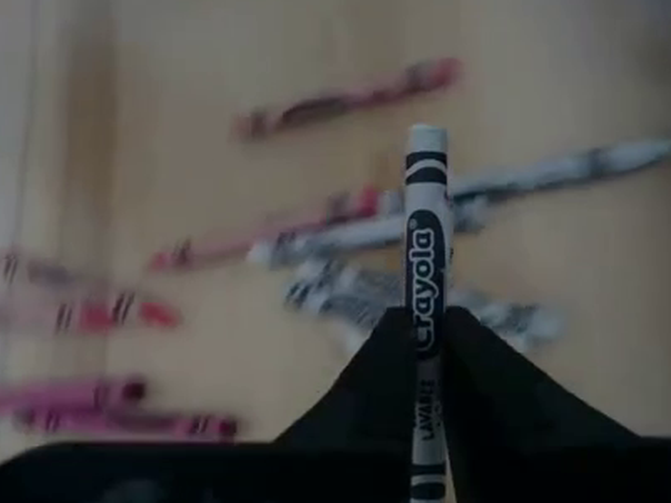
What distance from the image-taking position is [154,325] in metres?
0.20

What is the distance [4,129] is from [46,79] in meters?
0.03

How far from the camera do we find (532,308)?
15.7 centimetres

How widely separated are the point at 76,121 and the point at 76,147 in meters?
0.01

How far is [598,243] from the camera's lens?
0.16 meters

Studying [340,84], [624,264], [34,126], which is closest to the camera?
[624,264]

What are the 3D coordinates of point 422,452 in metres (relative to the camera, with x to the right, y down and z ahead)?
(0.016, 0.036, 0.096)

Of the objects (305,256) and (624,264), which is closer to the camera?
(624,264)

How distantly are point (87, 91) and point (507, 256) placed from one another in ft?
0.66

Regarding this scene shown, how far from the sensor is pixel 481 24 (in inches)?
7.55

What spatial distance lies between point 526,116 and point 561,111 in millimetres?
11

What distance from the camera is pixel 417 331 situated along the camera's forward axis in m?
0.10

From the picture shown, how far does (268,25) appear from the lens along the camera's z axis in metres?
0.23

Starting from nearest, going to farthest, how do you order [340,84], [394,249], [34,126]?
[394,249], [340,84], [34,126]

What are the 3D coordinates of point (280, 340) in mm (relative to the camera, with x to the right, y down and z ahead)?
(-18, 30, 186)

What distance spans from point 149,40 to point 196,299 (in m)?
0.13

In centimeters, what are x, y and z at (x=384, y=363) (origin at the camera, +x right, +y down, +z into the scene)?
(0.7, 1.6, 7.9)

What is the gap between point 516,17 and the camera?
0.19 m

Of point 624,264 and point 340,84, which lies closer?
point 624,264

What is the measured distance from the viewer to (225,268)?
20.2 centimetres

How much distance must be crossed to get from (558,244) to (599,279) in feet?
0.05

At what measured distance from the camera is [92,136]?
0.24 metres
